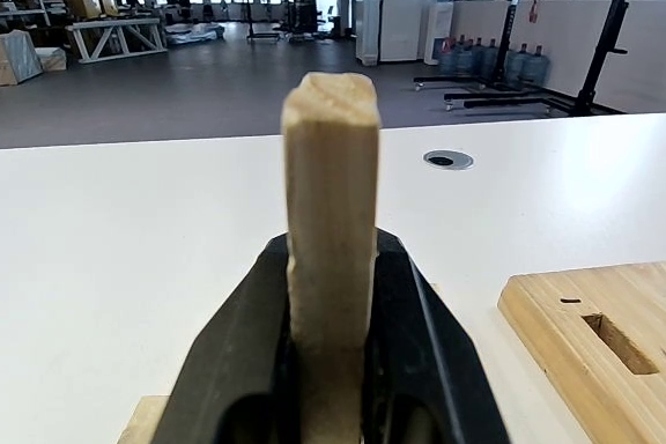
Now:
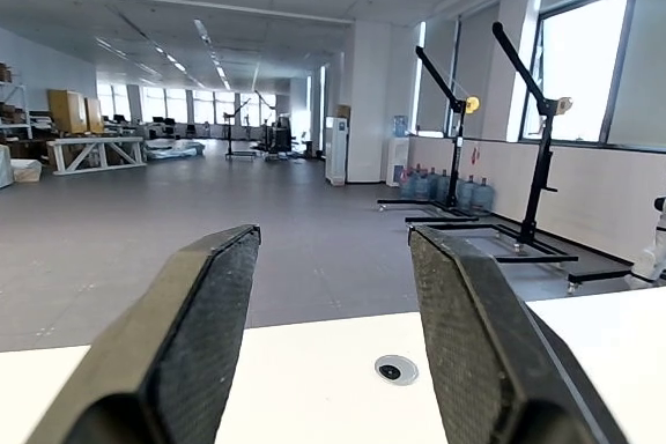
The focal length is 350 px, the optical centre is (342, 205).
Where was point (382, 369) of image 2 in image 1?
[432, 159]
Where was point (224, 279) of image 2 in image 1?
on the gripper
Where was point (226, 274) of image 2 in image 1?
on the gripper
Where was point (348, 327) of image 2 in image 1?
[392, 133]
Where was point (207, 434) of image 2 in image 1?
on the gripper
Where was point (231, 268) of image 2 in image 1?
on the gripper
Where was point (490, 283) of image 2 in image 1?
on the gripper
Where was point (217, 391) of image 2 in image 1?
on the gripper
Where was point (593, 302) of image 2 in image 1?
out of view
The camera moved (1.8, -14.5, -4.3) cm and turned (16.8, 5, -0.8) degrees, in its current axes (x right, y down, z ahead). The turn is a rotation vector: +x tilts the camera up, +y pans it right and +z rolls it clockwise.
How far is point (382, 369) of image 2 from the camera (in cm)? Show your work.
Match in image 1: (432, 159)
Lens distortion: small
With the camera's turn undone = (432, 159) rotated by (-16.8, -5, 0.8) degrees = (400, 263)
Parallax in y = 263 - 369 = -106 px
Pixels from centre = 263 - 205 = 58 px
Depth = (focal length × move down - pixels from centre × move ahead) / parallax = (350 × (-14.5) - 58 × (-4.3)) / (-106) = (-5075 - (-249.4)) / (-106) = -4825.6 / (-106) = 45.5 cm
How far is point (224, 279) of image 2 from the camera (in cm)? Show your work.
Match in image 1: it moves with the camera, so can't triangulate
Estimated depth ≈ 7.8 cm
